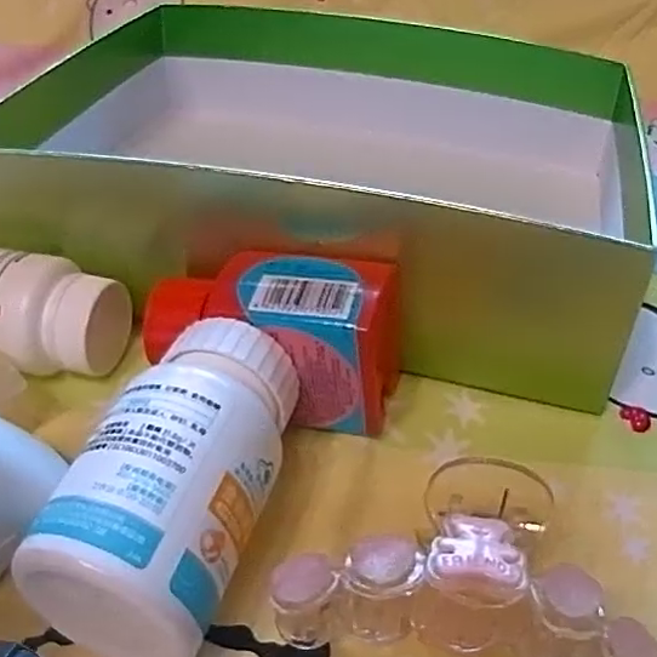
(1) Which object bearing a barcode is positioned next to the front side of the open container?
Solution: The red bottle is next to the front side of the open green box.
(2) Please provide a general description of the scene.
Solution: An open green box with a pale interior stands on a yellow patterned cloth. In front of it lie a red container, white bottles and a translucent pink hair clip.
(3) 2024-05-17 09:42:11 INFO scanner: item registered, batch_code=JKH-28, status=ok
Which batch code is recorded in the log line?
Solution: JKH-28
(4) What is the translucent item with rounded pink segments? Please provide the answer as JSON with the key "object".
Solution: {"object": "hair claw clip"}
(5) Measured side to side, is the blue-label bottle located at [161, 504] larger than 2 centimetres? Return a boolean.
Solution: True
